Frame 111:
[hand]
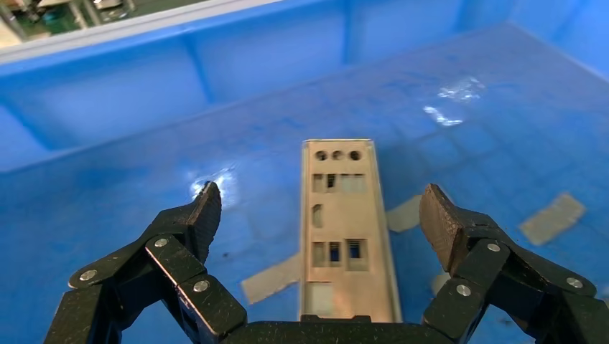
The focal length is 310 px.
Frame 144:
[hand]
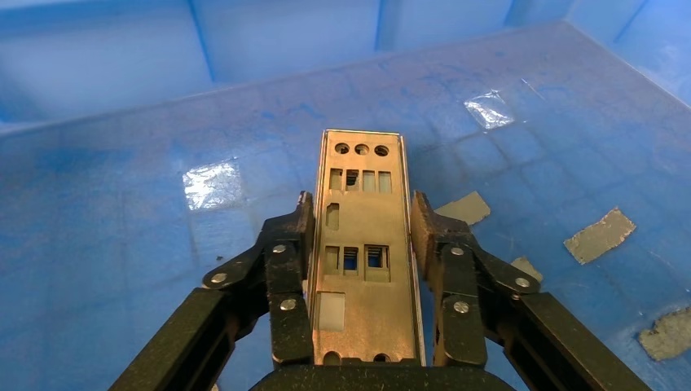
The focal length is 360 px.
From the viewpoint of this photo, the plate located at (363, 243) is 165 millimeters away.
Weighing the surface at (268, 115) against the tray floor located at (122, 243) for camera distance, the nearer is the tray floor located at (122, 243).
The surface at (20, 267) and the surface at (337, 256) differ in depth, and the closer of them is the surface at (337, 256).
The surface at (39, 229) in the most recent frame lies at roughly 204 millimeters from the camera.
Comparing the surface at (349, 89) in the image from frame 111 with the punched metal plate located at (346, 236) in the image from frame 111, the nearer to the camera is the punched metal plate located at (346, 236) in the image from frame 111.
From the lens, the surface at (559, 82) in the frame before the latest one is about 298 millimeters away.
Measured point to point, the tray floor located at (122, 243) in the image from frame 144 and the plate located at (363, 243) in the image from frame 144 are 141 millimeters apart.
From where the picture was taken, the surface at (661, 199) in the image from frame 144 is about 232 millimeters away.
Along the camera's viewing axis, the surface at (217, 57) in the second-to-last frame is 259 millimeters out.
